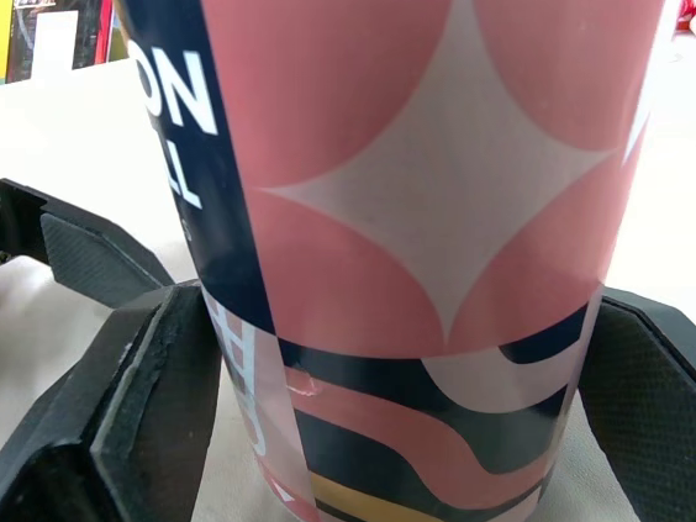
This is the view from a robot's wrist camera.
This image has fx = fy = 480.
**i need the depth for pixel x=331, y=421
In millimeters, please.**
Approximately 66 millimeters

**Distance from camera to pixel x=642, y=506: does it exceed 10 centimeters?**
No

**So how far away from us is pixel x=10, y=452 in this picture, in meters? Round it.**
Approximately 0.05 meters

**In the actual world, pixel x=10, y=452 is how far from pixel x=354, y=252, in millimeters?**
Approximately 46 millimeters

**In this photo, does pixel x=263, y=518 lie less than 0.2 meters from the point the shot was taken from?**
Yes

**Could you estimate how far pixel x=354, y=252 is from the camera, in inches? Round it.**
Approximately 2 inches

